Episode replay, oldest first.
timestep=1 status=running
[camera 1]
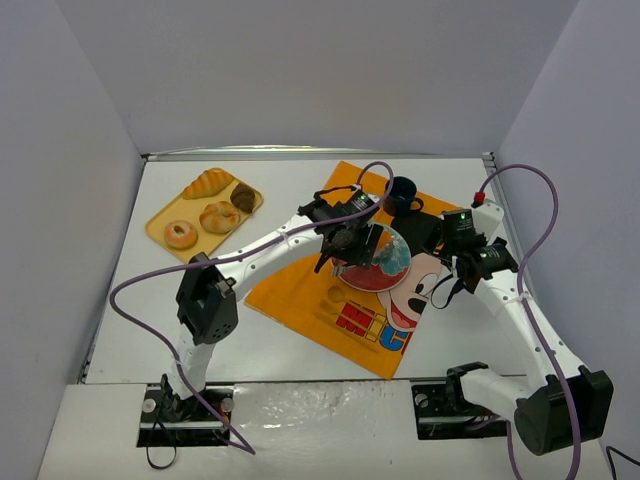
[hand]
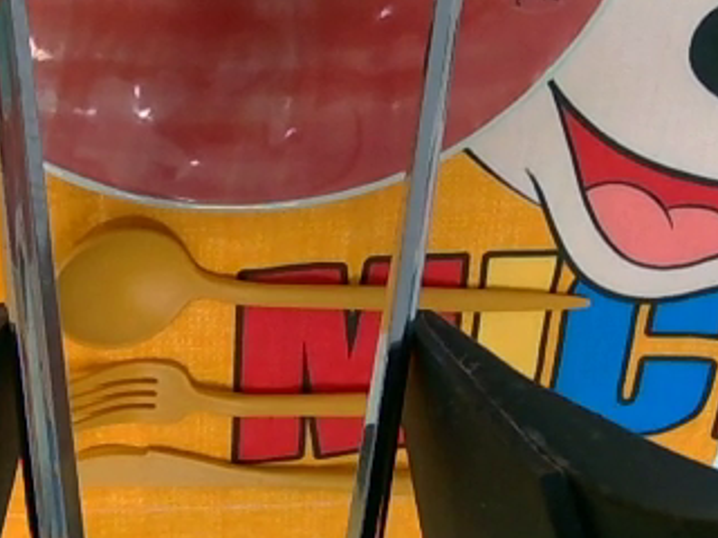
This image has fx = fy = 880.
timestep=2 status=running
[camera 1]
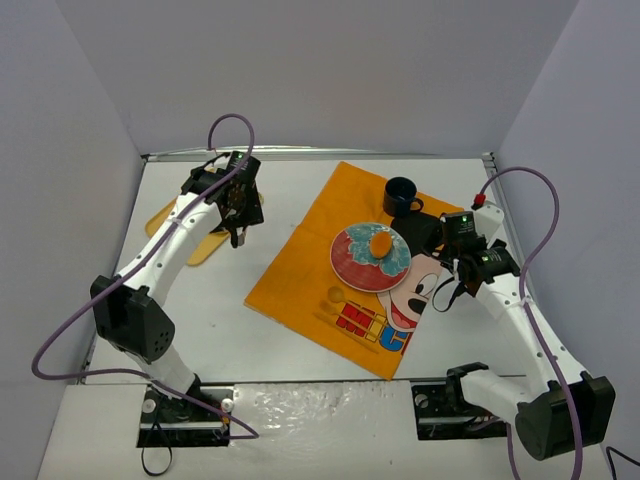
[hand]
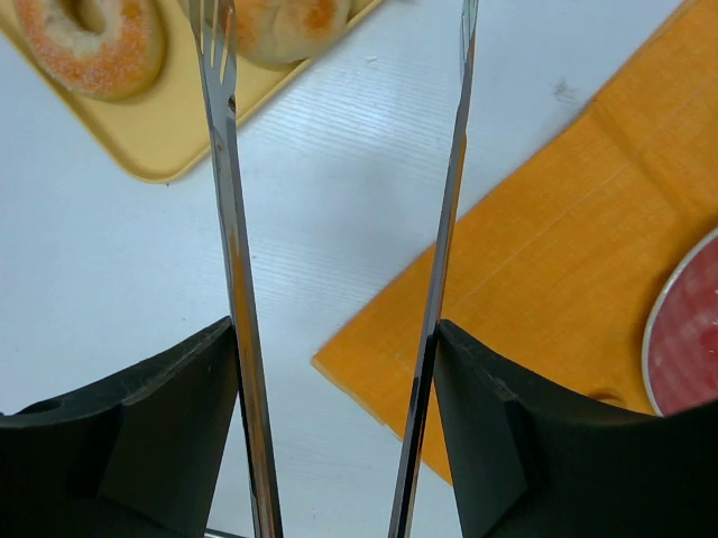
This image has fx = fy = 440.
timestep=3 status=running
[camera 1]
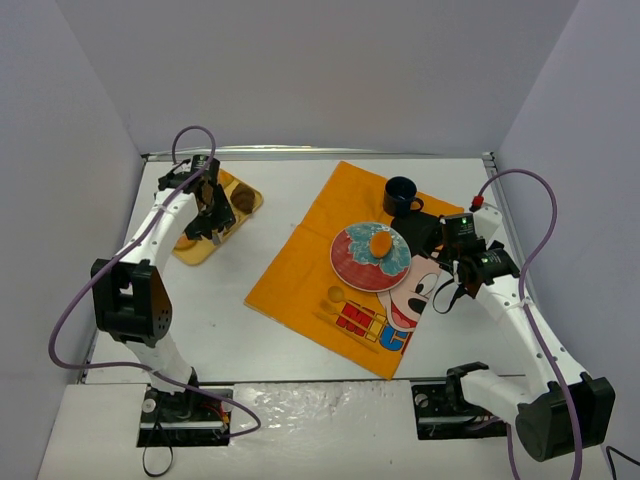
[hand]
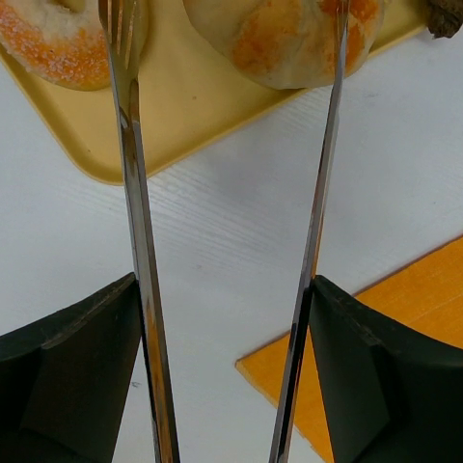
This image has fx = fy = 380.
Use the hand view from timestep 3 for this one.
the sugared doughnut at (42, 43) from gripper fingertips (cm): 15.3
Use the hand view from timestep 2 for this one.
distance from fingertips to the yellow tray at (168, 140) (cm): 23.7
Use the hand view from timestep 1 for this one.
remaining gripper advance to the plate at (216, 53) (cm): 10.4
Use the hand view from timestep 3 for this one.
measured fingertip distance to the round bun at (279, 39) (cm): 11.9
